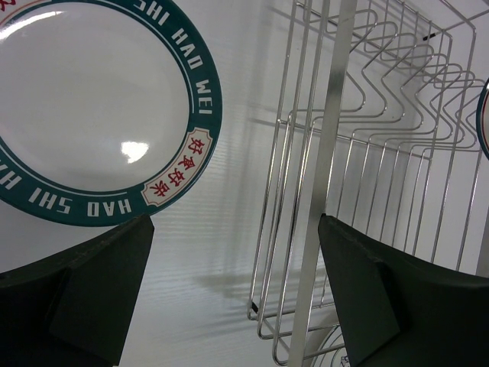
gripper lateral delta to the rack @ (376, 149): 7 in right
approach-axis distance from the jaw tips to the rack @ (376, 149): 8 in
